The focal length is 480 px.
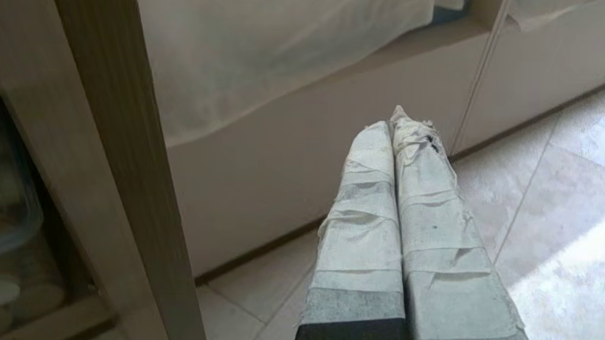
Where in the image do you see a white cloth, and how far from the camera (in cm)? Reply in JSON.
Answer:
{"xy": [299, 4], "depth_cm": 72.5}

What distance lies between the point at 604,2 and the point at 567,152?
0.403 meters

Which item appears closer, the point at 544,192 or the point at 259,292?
the point at 259,292

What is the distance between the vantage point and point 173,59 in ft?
2.170

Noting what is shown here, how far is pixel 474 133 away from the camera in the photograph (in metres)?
1.180

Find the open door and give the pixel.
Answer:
(101, 150)

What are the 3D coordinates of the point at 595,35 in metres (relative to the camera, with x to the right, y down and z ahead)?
(0.782, -0.359, 1.172)

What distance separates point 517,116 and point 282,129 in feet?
2.542

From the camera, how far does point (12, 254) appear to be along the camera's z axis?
72.4 cm

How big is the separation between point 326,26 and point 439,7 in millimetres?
248

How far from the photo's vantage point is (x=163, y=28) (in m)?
0.638

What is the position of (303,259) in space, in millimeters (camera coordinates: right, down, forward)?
(6, 192, 1028)

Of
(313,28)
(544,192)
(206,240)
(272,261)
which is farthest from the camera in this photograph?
(544,192)

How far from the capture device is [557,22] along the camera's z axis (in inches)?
40.48

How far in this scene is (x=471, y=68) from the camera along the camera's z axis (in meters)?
0.976

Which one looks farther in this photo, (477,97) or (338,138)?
(477,97)

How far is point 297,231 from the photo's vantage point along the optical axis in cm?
105.9

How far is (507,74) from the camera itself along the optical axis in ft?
3.499

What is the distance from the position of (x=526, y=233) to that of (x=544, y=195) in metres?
0.146
